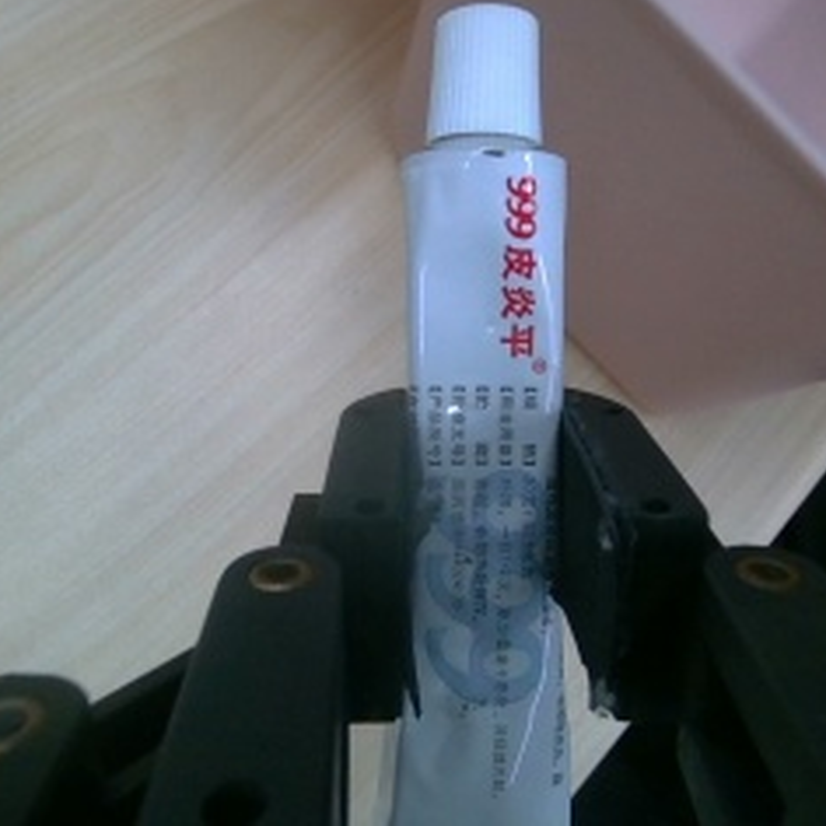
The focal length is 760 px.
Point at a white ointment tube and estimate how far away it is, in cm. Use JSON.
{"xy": [474, 320], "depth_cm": 9.7}
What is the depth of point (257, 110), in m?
0.25
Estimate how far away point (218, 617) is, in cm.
6.5
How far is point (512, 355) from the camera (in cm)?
9.7
